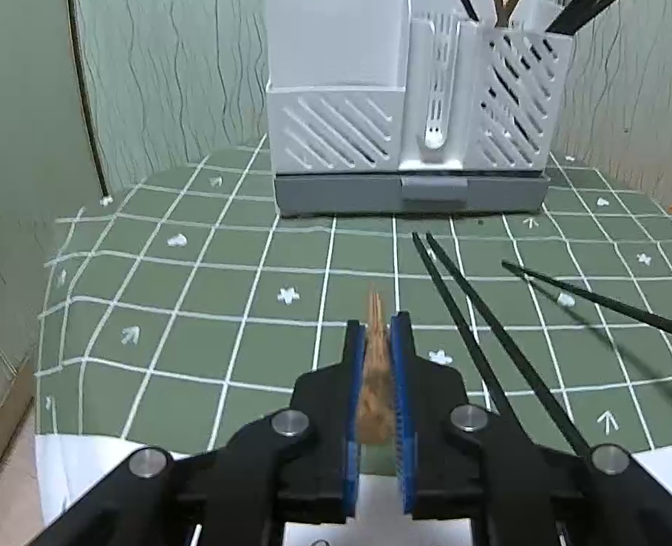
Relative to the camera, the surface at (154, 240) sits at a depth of 14 inches.
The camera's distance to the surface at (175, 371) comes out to 10 inches.
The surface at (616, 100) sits 26 inches from the camera.
